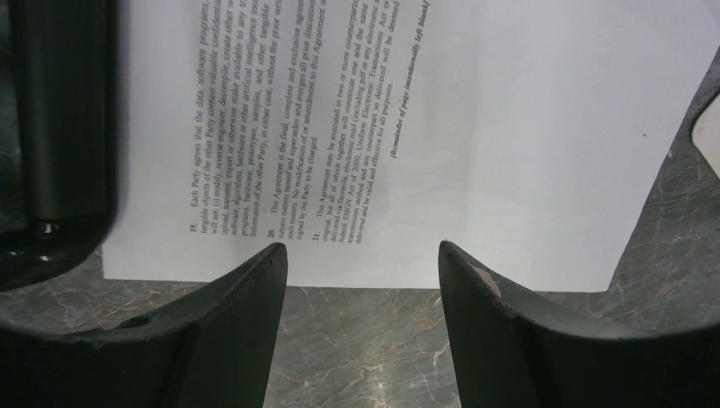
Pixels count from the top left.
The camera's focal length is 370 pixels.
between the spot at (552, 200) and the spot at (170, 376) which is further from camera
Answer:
the spot at (552, 200)
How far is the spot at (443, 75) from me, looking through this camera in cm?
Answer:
~16.7 centimeters
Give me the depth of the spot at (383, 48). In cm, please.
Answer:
~15.7 centimeters
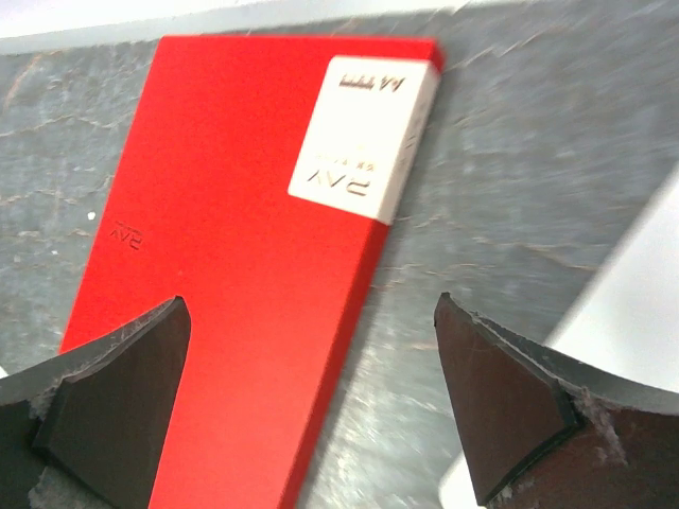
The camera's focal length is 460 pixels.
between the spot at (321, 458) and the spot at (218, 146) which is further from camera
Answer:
the spot at (218, 146)
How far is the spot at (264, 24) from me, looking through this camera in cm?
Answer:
~31.1 centimeters
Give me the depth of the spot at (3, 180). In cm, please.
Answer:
~43.7 centimeters
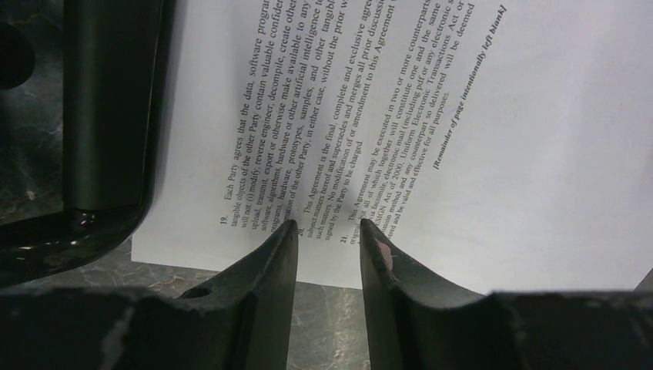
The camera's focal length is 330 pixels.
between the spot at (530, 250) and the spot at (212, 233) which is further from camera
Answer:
the spot at (530, 250)
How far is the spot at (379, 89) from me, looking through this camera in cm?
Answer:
~13.1 centimeters
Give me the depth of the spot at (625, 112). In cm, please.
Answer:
~15.5 centimeters
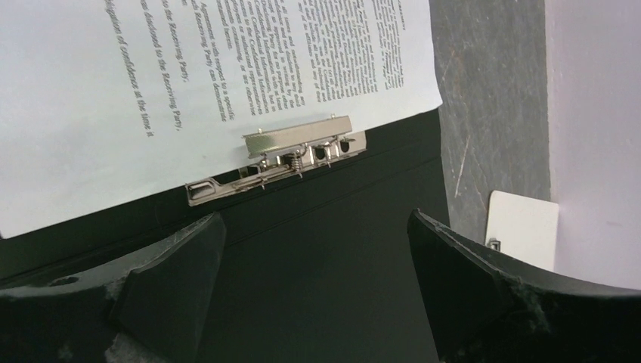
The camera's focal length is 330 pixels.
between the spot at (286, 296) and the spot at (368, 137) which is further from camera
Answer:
the spot at (368, 137)
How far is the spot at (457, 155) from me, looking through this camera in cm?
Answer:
~32.9 centimeters
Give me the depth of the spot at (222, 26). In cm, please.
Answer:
~16.0 centimeters
